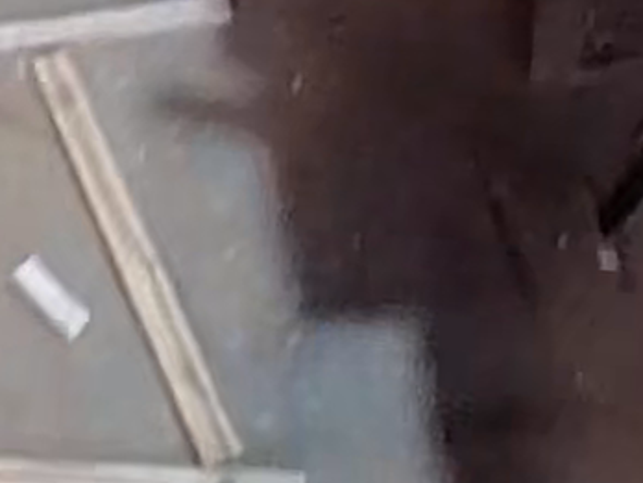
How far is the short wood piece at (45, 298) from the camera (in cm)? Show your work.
Opposite edges: (18, 264), (83, 332)
True size ~ 9.8 cm
Size in pixels = sqrt((83 - 18)**2 + (332 - 264)**2) = 94 px
Focal length ~ 1390 px
Depth = focal length * true size / size in pixels = 1390 * 9.8 / 94 = 144.9 cm
